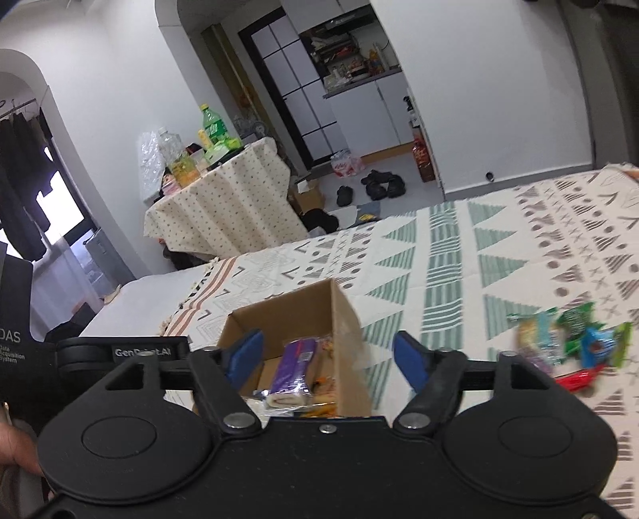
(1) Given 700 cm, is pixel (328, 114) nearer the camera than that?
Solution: yes
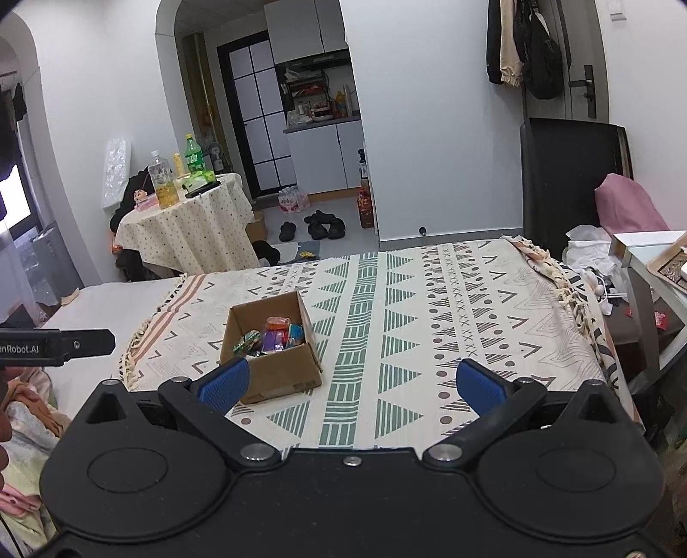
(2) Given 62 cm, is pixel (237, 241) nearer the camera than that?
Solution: no
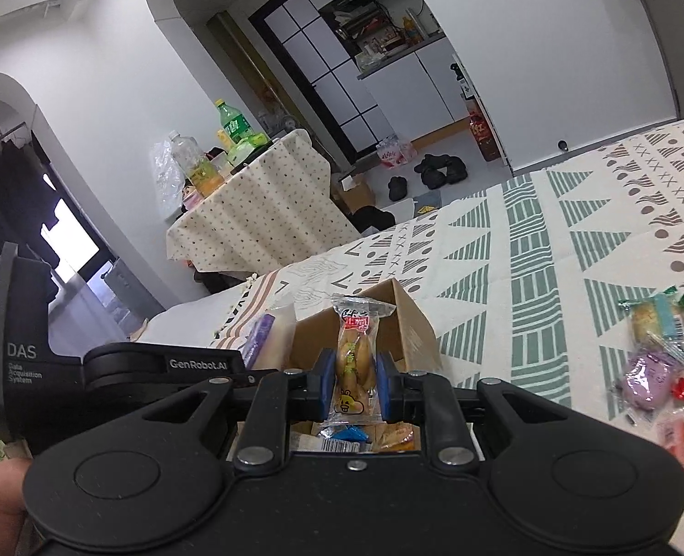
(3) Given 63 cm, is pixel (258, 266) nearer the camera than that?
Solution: no
